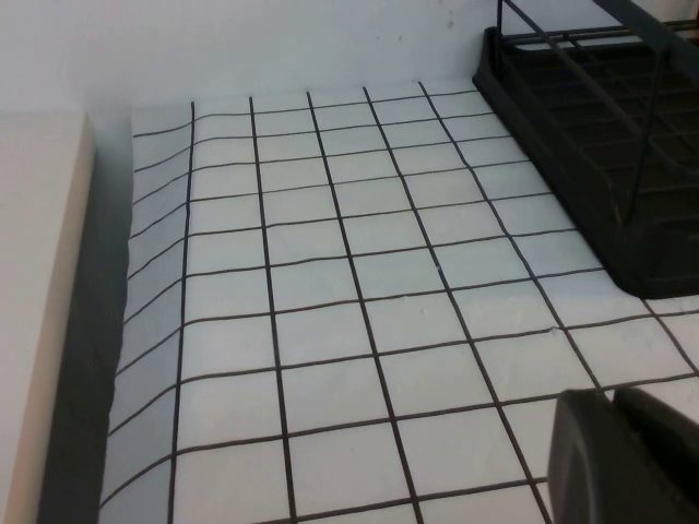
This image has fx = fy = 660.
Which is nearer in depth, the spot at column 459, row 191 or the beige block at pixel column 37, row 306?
beige block at pixel column 37, row 306
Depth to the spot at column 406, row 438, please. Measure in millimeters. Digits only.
297
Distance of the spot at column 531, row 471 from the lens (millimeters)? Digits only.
285
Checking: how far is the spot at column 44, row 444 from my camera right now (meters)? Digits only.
0.316
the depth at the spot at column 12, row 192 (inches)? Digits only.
17.9
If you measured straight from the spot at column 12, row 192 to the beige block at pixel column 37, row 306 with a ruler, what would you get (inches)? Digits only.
5.0
